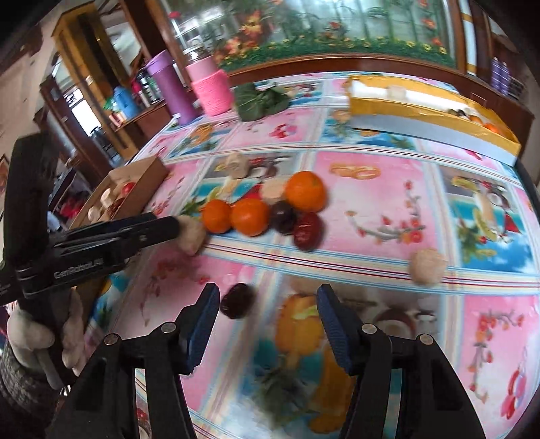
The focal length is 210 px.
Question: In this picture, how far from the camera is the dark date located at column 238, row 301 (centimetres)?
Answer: about 13.4cm

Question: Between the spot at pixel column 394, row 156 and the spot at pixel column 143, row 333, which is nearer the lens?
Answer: the spot at pixel column 143, row 333

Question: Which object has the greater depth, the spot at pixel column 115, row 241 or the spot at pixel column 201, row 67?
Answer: the spot at pixel column 201, row 67

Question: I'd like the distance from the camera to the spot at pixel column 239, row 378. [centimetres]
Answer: about 11.3cm

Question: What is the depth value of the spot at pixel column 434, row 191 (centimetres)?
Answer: about 15.0cm

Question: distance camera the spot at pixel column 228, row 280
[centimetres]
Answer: about 16.2cm

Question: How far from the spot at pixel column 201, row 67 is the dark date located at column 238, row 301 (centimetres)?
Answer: about 45.7cm

